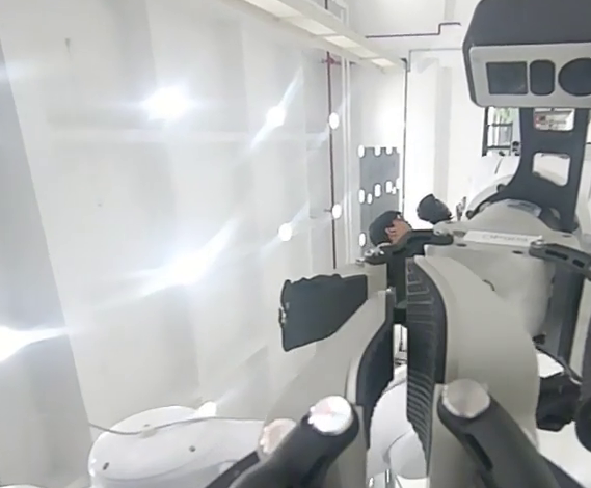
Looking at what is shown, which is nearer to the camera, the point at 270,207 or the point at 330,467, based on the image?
the point at 330,467

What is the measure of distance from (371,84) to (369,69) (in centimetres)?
29.7

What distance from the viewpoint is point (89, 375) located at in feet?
14.55

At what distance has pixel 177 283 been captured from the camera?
5.11 metres

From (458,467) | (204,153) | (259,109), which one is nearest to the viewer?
(458,467)

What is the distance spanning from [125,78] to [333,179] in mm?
3325

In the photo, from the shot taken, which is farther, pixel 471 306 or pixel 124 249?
pixel 124 249

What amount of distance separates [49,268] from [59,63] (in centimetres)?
168.8

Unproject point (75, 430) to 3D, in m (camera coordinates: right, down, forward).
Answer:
(-1.837, 1.652, 4.399)

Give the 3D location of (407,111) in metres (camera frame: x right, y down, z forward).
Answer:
(1.768, -1.992, 7.043)

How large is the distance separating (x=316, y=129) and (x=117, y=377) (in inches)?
166.38

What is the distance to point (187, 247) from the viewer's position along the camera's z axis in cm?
523.9

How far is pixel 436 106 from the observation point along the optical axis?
6.80 meters

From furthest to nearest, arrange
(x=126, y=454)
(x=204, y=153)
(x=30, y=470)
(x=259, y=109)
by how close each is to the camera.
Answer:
(x=259, y=109) > (x=204, y=153) > (x=30, y=470) > (x=126, y=454)

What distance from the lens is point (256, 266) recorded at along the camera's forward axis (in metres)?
5.97

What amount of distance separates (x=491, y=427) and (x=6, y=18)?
496.3 centimetres

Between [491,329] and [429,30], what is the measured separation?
7.59 meters

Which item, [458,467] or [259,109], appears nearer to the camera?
[458,467]

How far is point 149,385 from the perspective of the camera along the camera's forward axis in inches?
190.64

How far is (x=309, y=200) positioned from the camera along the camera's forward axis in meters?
6.79

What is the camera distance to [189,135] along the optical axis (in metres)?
5.36

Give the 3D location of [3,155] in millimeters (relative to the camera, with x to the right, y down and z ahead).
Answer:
(-2141, -640, 4240)

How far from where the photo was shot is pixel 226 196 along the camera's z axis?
5.70 m
